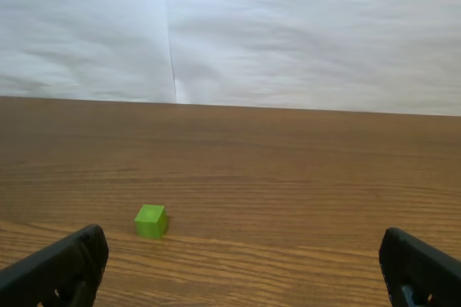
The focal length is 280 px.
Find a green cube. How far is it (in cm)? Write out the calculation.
Pixel: (151, 221)
Opposite edges: (151, 205), (151, 238)
Size in pixels = 238 - 205 = 33 px
Actual size ~ 3.8 cm
Distance = focal length * actual size / size in pixels = 280 * 3.8 / 33 = 32.2 cm
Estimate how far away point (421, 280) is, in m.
0.076
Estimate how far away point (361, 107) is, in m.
0.608
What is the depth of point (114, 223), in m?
0.338
